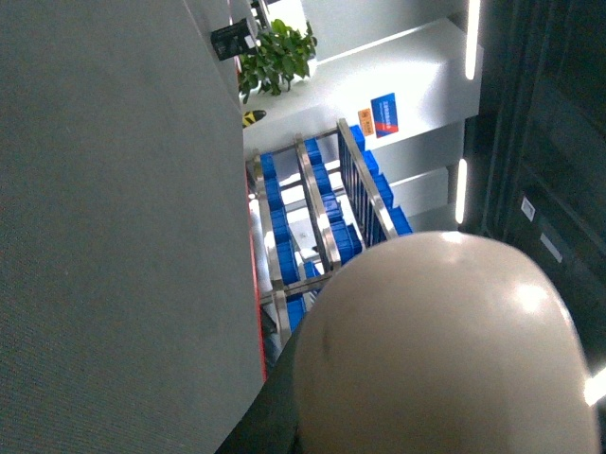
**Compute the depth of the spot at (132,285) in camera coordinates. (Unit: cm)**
38.5 cm.

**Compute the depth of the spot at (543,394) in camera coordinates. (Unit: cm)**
6.9 cm.

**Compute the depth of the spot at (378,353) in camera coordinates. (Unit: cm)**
7.6 cm.

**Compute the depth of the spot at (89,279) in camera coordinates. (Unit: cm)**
32.4 cm.

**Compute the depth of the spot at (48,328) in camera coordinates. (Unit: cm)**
26.7 cm.

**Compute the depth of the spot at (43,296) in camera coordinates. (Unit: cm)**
27.1 cm.

